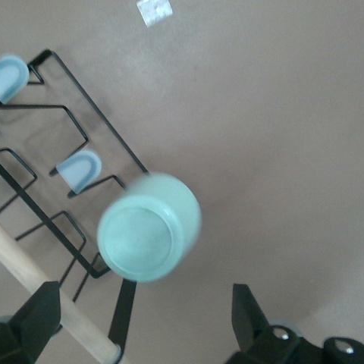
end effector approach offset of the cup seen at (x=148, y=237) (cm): 4.0
